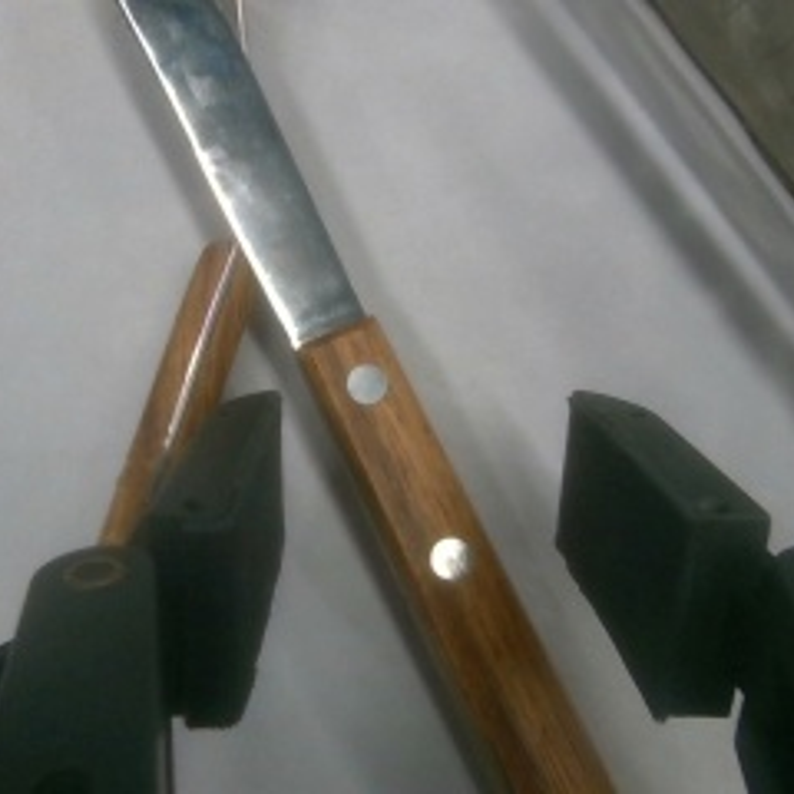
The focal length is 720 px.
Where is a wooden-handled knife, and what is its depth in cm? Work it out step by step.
Position in the image: (491, 656)
Opposite edges: (326, 415), (406, 375)
Size in pixels = sqrt((406 - 326)^2 + (415 - 375)^2) = 89 px
True size: about 1.3 cm
Depth = focal length * true size / size in pixels = 720 * 1.3 / 89 = 10.5 cm
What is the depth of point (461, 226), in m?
0.128
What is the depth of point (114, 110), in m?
0.130
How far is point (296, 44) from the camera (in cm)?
13.4
